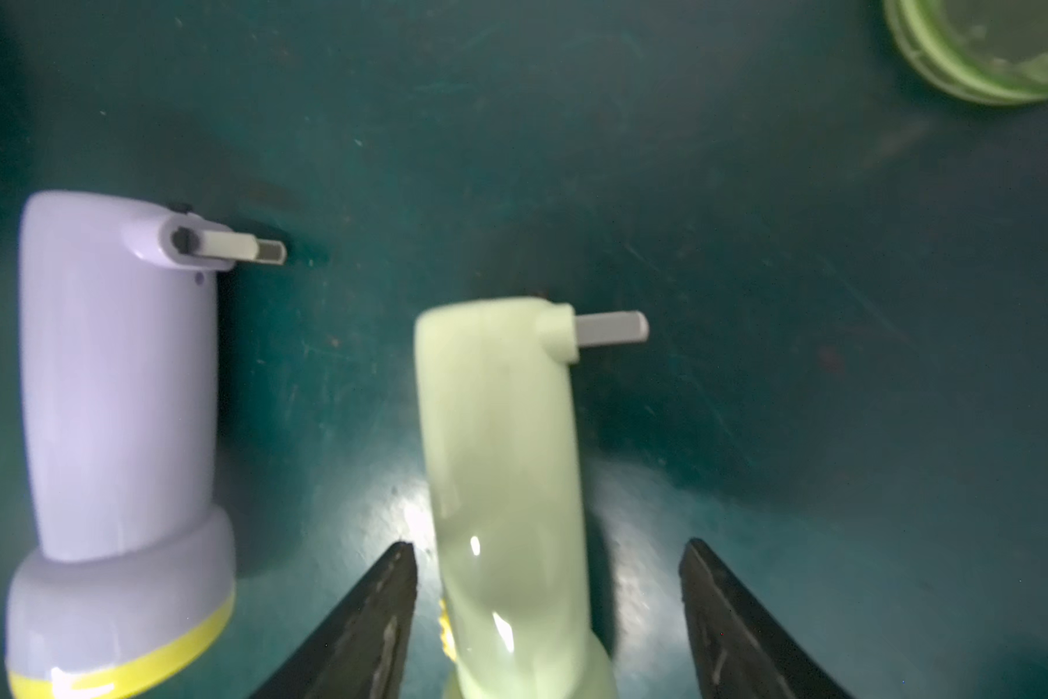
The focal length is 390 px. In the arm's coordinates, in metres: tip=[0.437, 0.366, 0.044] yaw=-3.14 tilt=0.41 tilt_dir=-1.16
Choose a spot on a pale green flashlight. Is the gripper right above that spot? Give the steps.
Pale green flashlight: at (501, 484)
Going straight down, the gripper lands at: (538, 567)
Error right in the image ≈ -0.006 m
Error up in the image ≈ 0.025 m
Image right, in the arm's axes = (cos(yaw), sin(yaw)) = (cos(-3.14), sin(-3.14)) = (-1.000, -0.002)
Image up, in the arm's axes = (-sin(yaw), cos(yaw)) = (0.002, -1.000)
Move = error right × image right + error up × image up = -0.006 × (-1.000, -0.002) + 0.025 × (0.002, -1.000) = (0.006, -0.025) m
New position = tip + move = (0.437, 0.366) + (0.006, -0.025) = (0.443, 0.341) m
Length of the move = √(0.006² + (-0.025)²) = 0.026 m
Lined up (within 0.02 m)? 0.026 ≥ 0.02, so no
